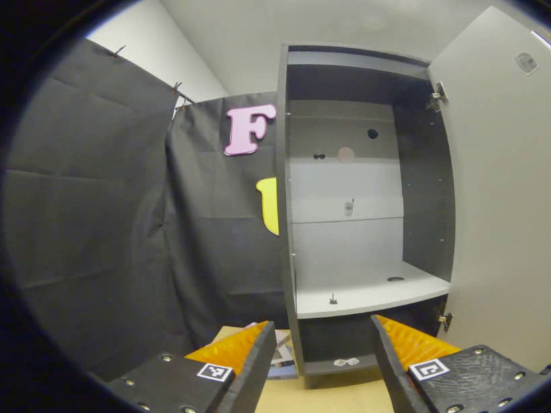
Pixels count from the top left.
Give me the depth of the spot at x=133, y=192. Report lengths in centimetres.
about 84.3 centimetres

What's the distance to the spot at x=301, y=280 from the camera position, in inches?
about 22.6 inches

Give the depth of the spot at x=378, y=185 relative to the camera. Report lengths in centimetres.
about 64.2 centimetres

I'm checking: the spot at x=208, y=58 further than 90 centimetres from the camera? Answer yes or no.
yes

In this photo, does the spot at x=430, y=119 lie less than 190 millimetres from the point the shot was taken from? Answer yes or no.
no

